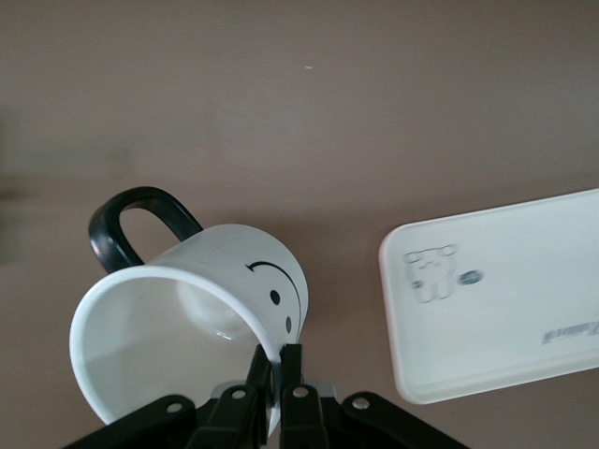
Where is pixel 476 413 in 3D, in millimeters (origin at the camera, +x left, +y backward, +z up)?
(-217, -448, -231)

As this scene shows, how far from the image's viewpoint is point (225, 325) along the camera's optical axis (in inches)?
9.15

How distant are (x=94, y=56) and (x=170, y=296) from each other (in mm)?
283

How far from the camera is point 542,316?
433 millimetres

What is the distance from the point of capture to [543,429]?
46.0 cm

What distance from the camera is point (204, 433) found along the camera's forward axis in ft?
0.301

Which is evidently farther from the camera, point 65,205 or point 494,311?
point 494,311

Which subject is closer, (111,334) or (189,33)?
(111,334)

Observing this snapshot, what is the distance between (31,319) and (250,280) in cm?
36.7

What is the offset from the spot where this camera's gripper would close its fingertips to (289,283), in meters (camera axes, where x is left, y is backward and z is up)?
(-0.004, -0.021, 0.034)

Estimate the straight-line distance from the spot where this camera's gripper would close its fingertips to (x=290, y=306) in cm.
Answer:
2.7

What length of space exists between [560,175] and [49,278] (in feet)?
1.888

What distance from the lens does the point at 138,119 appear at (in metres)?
0.365

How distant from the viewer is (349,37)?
0.370m

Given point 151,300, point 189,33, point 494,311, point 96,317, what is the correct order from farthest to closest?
point 494,311 > point 189,33 > point 151,300 > point 96,317

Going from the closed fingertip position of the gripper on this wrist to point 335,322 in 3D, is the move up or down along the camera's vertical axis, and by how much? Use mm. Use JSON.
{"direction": "down", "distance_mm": 45}

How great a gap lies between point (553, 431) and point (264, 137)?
513 mm

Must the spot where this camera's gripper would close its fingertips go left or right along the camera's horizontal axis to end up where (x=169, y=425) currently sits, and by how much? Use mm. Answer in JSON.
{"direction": "left", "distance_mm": 28}

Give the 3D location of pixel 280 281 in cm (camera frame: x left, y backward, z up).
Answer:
(1.1, -17.4, -2.5)

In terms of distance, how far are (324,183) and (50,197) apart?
28.4 centimetres

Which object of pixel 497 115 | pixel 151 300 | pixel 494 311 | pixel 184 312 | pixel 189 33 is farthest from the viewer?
pixel 494 311

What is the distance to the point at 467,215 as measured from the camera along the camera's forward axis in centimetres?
40.4

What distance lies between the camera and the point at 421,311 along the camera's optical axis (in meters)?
0.417

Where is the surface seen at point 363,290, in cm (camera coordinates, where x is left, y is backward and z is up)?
(-6.9, -41.2, -7.0)

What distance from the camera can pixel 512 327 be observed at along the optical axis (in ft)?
1.414

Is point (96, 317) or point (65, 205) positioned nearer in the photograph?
point (96, 317)

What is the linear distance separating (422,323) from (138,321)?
32.9 centimetres
